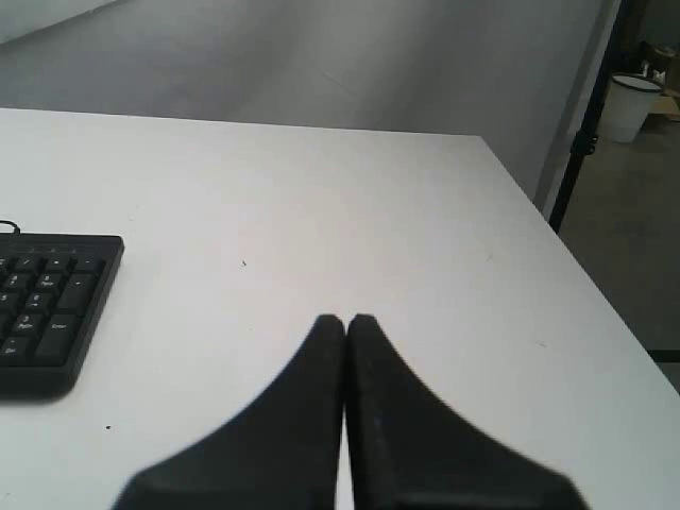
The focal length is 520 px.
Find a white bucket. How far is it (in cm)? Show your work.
Position in the image: (636, 100)
Edges: (620, 142), (638, 76)
Size in pixels = sqrt((638 - 620)^2 + (142 - 76)^2) = 68 px
Physical size: about 32.2 cm
Depth = focal length * physical size / size in pixels = 520 * 32.2 / 68 = 246.2 cm
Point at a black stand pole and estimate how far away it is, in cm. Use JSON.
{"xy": [585, 116], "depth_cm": 78.9}
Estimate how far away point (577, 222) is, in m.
2.030
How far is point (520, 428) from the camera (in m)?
0.306
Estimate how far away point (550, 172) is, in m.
0.916
